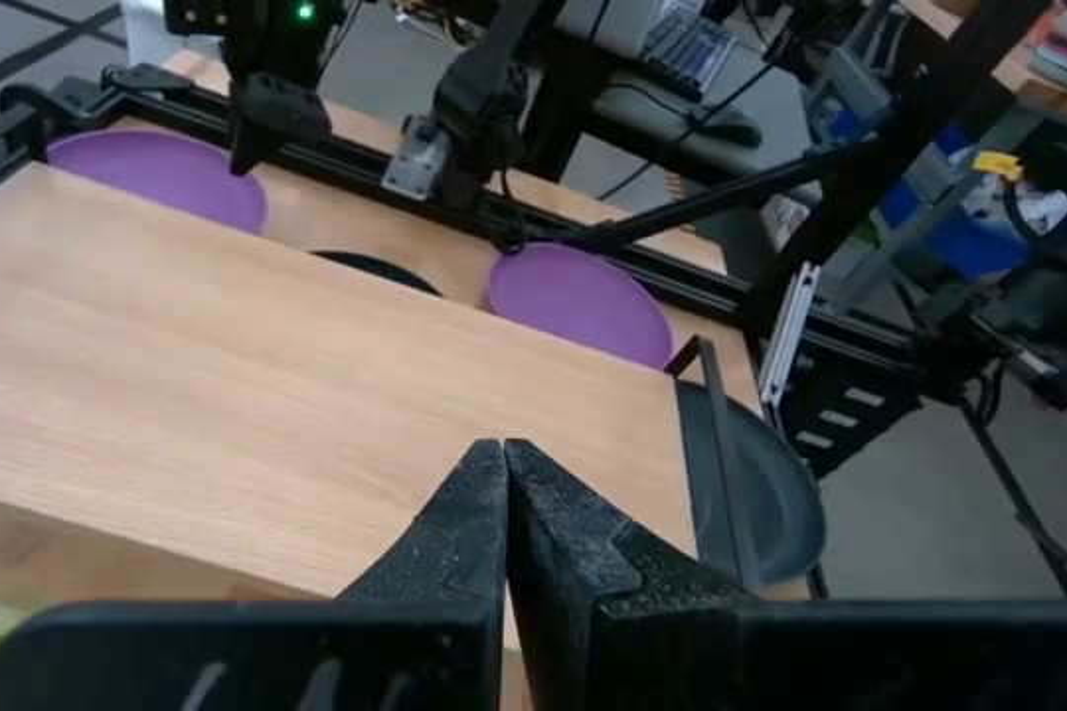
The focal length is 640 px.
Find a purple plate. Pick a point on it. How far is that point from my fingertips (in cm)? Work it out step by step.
Where the fingertips would meet: pixel (507, 473), depth: about 11.0 cm
Purple plate: pixel (163, 166), depth: about 61.1 cm
Ahead = object depth - fingertip depth = 61.1 - 11.0 = 50.1 cm
Right of the fingertips: about -28.4 cm
Down from the fingertips: about -20.6 cm
Total distance = sqrt(ahead^2 + right^2 + down^2) = sqrt(50.1^2 + (-28.4)^2 + (-20.6)^2) = 61.2 cm
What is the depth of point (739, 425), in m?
0.590
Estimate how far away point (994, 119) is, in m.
2.019
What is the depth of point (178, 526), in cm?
24.8
